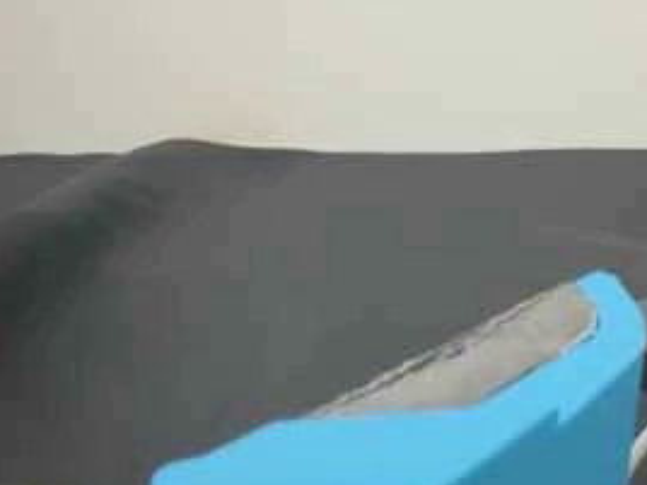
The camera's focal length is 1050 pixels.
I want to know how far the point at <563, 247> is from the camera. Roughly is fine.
77 centimeters
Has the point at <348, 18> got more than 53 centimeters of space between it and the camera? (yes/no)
yes
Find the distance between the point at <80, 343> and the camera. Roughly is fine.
69 centimeters
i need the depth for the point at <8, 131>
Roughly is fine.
110 centimeters
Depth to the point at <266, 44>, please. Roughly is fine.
101 centimeters
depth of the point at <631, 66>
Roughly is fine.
94 centimeters
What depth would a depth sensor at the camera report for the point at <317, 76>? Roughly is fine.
101 centimeters
